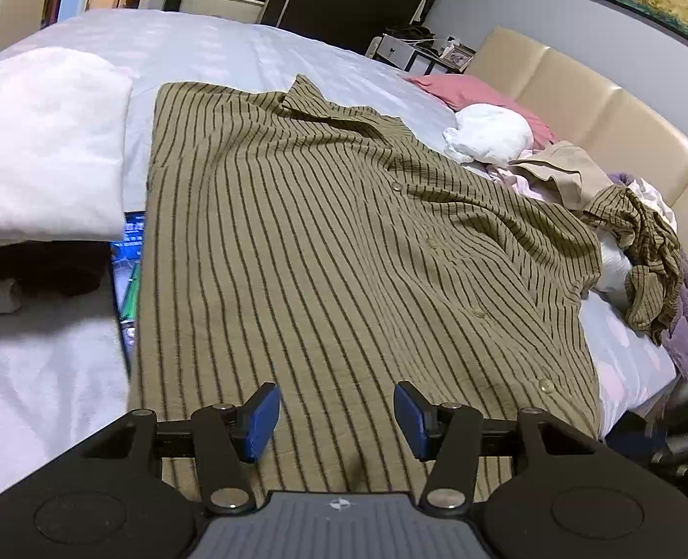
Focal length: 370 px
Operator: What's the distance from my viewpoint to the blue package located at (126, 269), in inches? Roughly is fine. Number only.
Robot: 8
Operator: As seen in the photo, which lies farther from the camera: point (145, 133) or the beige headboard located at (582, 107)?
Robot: beige headboard located at (582, 107)
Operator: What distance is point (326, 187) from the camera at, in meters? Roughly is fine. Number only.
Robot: 0.36
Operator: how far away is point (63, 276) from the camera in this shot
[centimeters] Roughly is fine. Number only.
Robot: 19
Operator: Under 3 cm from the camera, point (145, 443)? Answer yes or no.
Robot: no
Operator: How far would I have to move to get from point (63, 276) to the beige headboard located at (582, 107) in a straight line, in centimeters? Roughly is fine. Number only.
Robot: 172
